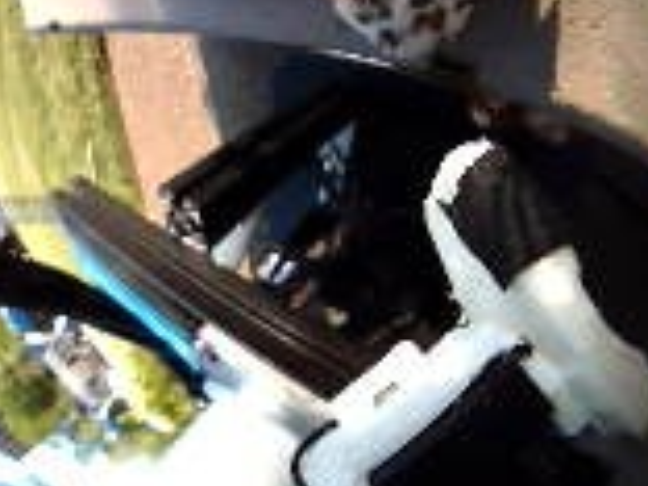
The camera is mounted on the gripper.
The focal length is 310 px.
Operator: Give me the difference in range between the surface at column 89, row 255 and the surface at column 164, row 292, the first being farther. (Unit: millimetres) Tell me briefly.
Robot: by 57 millimeters
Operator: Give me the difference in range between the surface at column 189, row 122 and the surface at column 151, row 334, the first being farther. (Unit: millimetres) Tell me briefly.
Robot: by 824 millimeters
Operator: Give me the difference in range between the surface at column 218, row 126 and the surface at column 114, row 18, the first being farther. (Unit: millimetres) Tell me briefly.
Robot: by 757 millimeters
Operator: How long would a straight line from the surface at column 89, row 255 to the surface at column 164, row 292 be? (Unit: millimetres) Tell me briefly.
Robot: Close to 138 millimeters.
